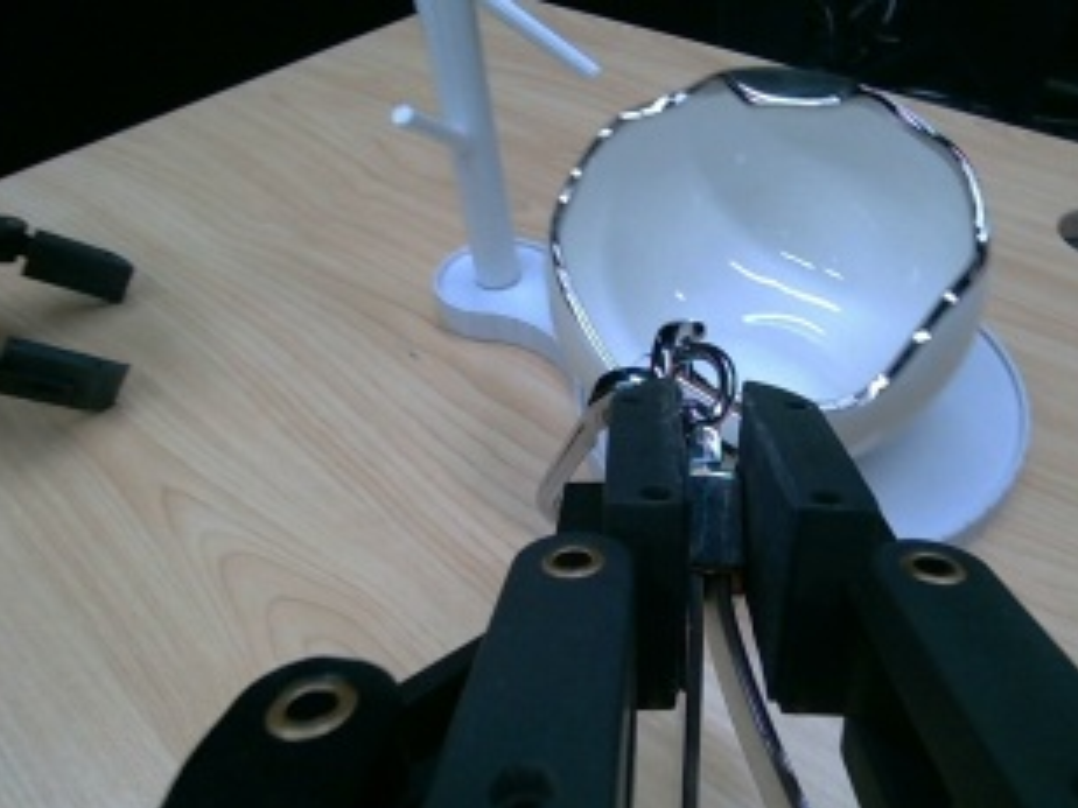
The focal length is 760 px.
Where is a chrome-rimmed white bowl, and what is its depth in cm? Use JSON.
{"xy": [768, 211], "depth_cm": 28.8}
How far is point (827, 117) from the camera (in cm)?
25.3
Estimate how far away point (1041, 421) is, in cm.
29.1
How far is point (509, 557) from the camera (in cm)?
25.8
